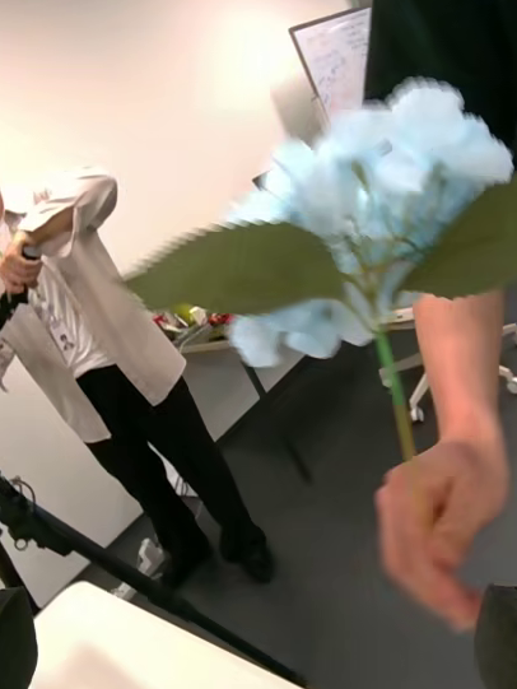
Estimate how far from the lens the surface at (42,283) is. [centimeters] Answer in JSON.
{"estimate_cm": 143}
distance from camera to the surface at (110,676)? [centimeters] Answer in JSON.
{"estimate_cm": 68}
In the actual world, the surface at (316,111) is how far from the surface at (153,166)? [centimeters] Answer in JSON.
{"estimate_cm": 146}
checking depth order, the surface at (330,507) or the surface at (13,89) nearer the camera? Answer in JSON.
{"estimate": "surface at (330,507)"}
From where the camera stands, is the surface at (83,247) or the surface at (316,111) closer? Answer in JSON.
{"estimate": "surface at (83,247)"}
Say the depth of the surface at (153,166). [centimeters] Answer in JSON.
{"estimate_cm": 273}
